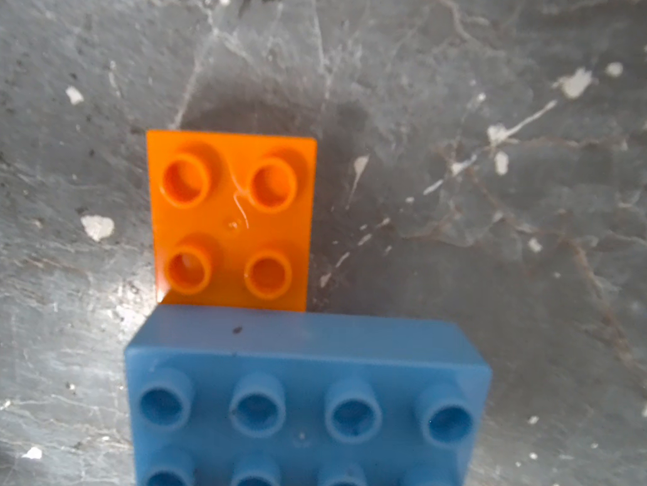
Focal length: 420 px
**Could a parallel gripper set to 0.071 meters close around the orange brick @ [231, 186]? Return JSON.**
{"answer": true}

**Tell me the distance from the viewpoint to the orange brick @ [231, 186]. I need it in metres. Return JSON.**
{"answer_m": 0.080}

